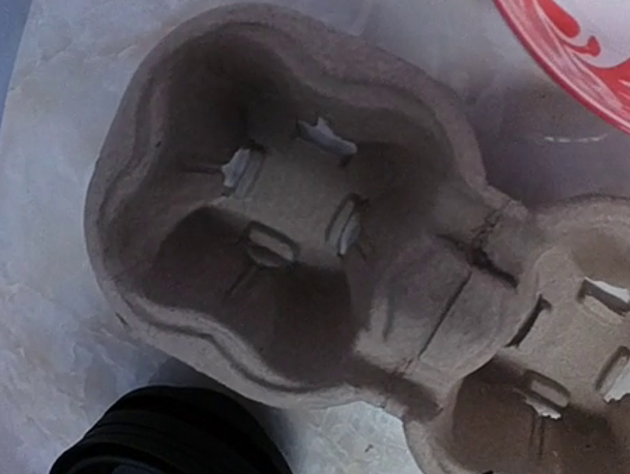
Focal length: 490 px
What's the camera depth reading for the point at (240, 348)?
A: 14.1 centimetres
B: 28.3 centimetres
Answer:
A
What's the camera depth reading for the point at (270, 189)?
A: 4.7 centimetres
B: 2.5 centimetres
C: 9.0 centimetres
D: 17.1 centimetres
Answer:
D
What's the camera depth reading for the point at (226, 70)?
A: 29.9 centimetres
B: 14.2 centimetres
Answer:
B
